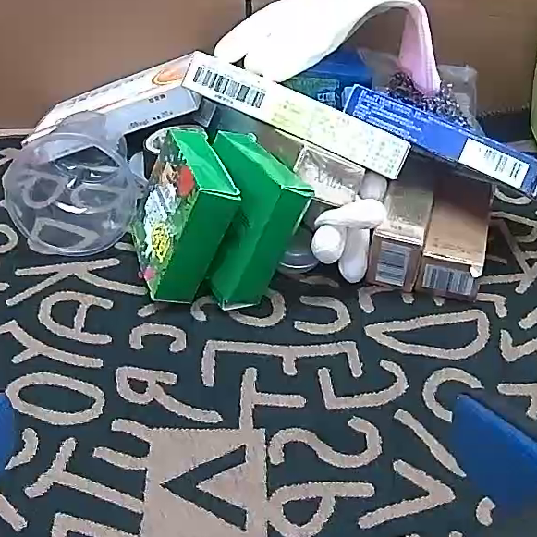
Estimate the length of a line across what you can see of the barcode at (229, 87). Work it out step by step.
Actual span ≈ 3.8 cm
Edges: (194, 74), (263, 101)
Span in the image = √((263 − 194)² + (101 − 74)²) = 74 px
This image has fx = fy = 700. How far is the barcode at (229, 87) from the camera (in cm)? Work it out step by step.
Depth = focal length × actual span / span in the image = 700 × 3.8 / 74 = 35.9 cm
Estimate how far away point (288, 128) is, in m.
0.335
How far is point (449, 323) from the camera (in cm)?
31.4
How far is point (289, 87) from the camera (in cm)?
36.4
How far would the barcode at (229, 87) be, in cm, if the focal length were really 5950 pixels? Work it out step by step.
Depth = focal length × actual span / span in the image = 5950 × 3.8 / 74 = 305.5 cm
